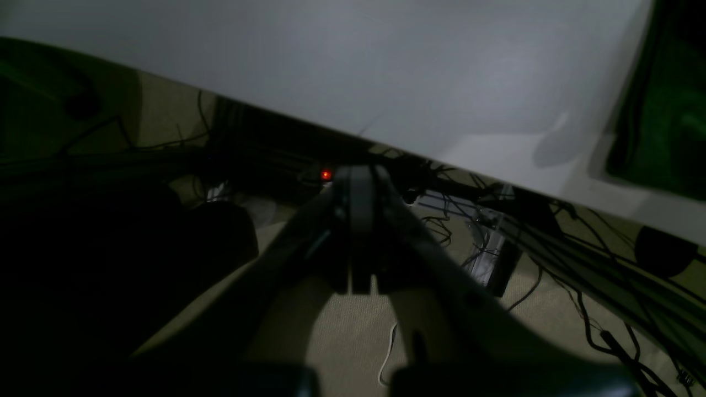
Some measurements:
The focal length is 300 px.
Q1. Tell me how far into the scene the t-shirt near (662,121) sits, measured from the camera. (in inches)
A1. 5.9 inches

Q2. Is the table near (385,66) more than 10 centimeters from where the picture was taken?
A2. Yes

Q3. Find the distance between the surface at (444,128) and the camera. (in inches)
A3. 6.1 inches

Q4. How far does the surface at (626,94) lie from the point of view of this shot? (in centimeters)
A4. 14.7 centimeters

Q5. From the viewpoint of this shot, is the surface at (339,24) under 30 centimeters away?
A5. Yes

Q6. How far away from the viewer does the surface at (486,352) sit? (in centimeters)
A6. 5.1 centimeters

